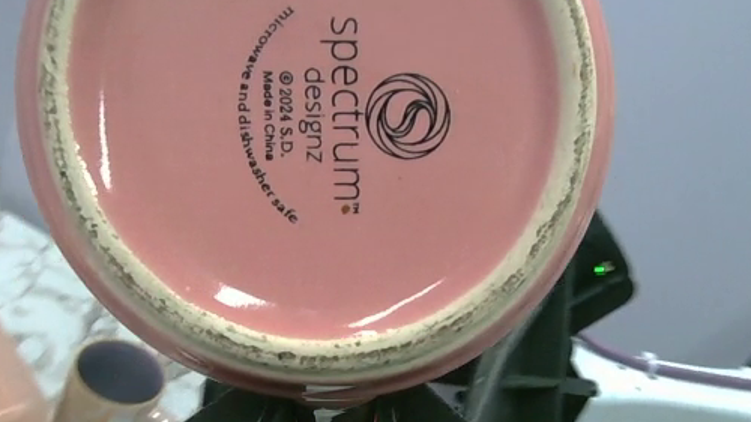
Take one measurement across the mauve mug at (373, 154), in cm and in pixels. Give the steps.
Physical span: about 8.6 cm
Edge pixels: (24, 154), (609, 154)
Span in the image = 609 - 24 = 585 px
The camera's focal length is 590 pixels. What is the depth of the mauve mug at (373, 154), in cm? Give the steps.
Depth = focal length * physical span / span in the image = 590 * 8.6 / 585 = 8.7 cm
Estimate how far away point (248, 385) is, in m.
0.09
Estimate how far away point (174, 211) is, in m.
0.09
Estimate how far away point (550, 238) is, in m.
0.09
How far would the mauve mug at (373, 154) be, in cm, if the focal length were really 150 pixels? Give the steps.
Depth = focal length * physical span / span in the image = 150 * 8.6 / 585 = 2.2 cm
